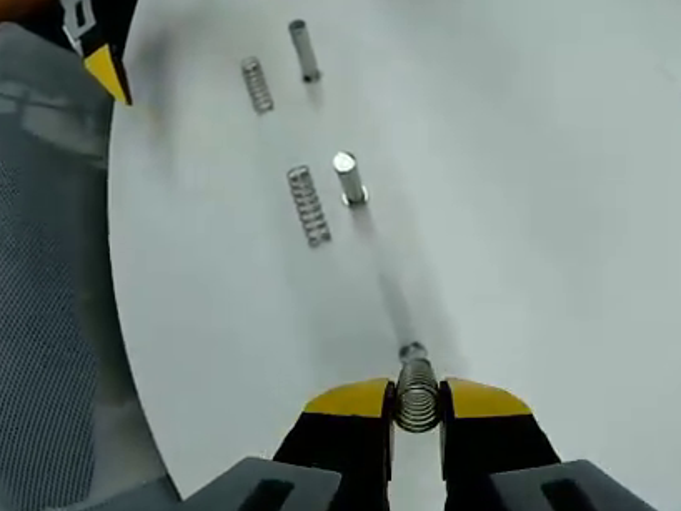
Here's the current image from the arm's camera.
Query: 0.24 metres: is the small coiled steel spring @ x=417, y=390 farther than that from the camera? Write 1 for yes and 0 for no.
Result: 0
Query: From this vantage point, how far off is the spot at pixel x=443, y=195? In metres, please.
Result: Estimated at 0.222 metres.
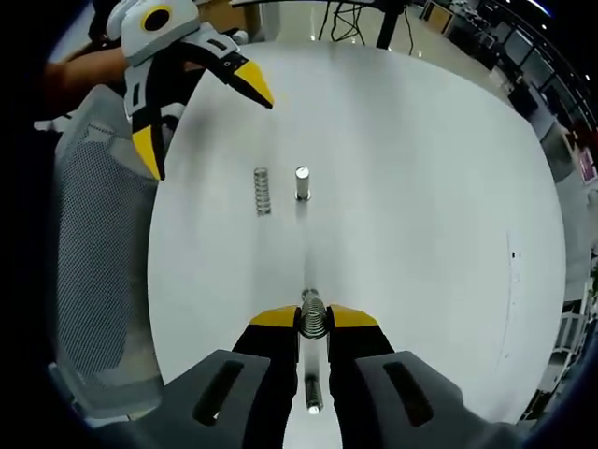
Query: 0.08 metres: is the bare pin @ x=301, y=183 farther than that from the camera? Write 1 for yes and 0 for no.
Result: 1
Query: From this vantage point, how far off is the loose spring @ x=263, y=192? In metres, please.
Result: Estimated at 0.216 metres.
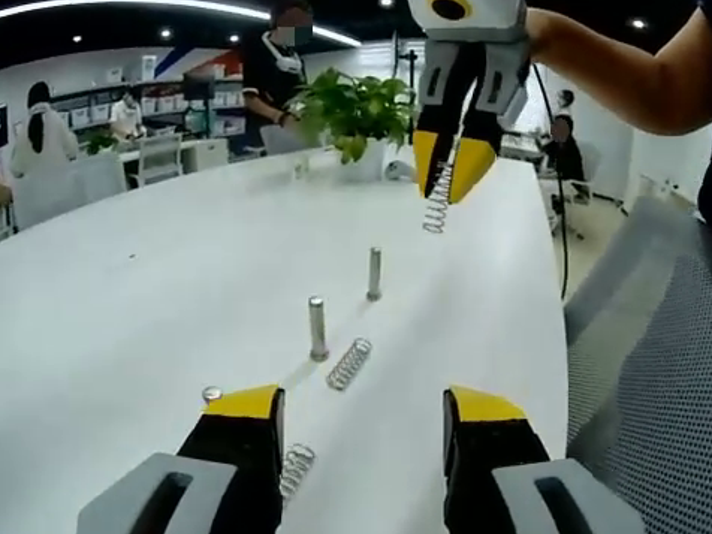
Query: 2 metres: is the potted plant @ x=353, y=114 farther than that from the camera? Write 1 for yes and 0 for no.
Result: 0
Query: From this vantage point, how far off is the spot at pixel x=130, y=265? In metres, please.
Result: Estimated at 0.396 metres.
